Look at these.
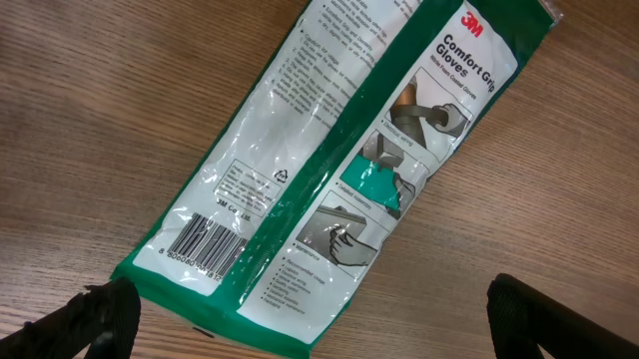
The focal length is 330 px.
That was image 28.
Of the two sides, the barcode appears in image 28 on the left.
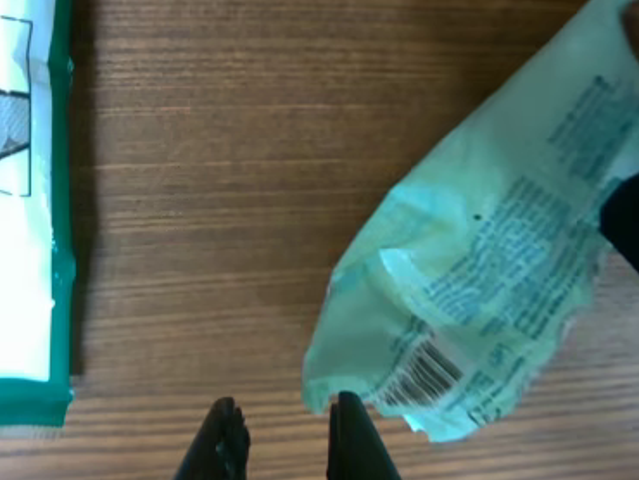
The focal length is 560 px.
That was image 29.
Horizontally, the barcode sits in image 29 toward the right.
